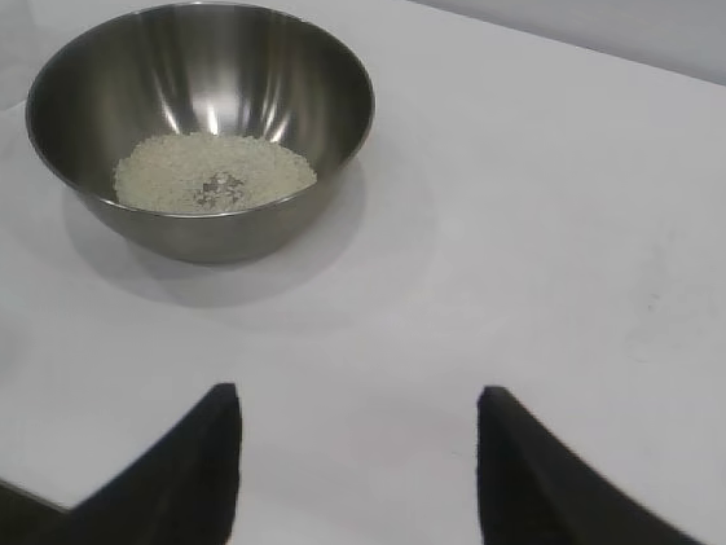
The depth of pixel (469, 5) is 0.700 meters.
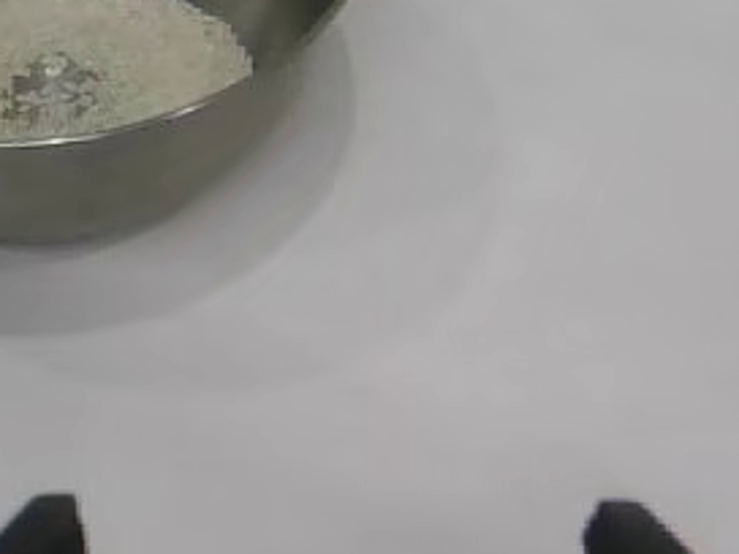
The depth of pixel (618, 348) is 0.430 meters.
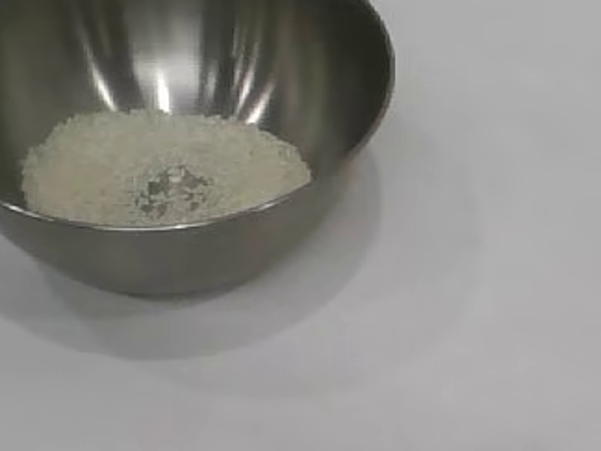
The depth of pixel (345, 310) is 0.439 meters.
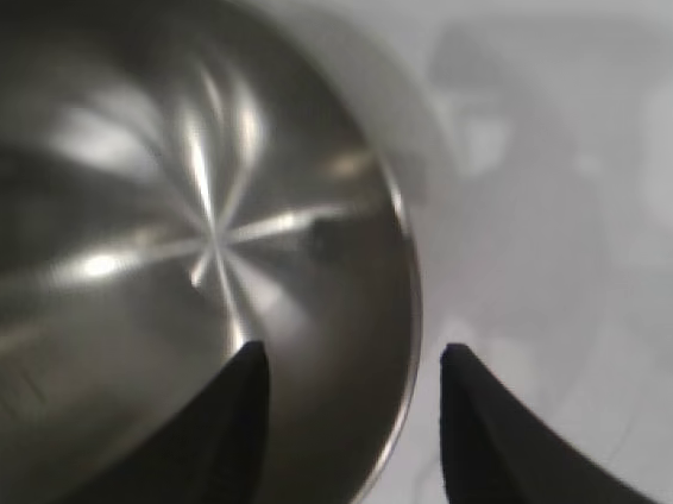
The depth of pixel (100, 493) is 0.074 meters.
